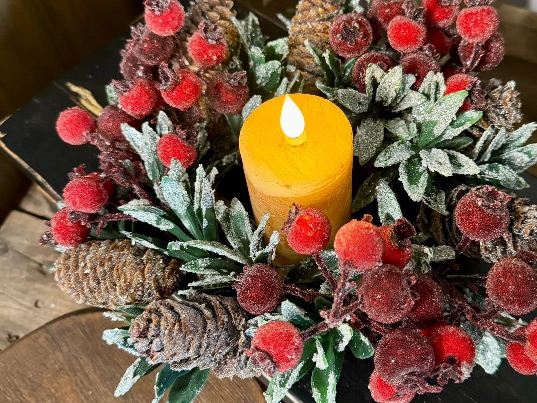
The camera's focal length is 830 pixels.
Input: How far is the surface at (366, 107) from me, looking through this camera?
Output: 493 millimetres
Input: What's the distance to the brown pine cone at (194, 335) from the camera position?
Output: 418 millimetres
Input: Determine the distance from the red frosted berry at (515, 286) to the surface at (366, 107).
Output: 153 millimetres
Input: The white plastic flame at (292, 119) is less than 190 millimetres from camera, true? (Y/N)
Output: N
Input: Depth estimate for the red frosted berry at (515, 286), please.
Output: 389 millimetres
